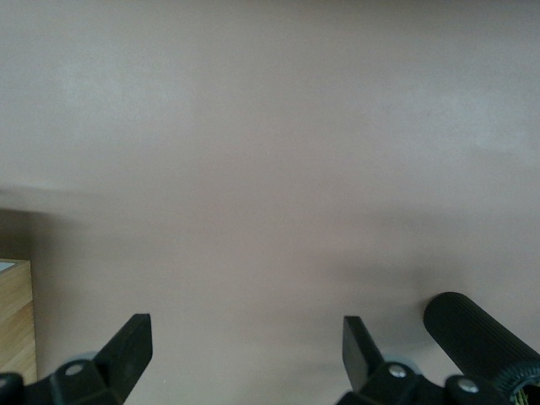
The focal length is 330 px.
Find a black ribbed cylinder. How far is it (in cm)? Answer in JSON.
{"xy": [483, 348], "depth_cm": 45.0}
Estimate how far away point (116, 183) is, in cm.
53.3
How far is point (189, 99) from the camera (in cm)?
50.7
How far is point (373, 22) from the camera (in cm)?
48.9
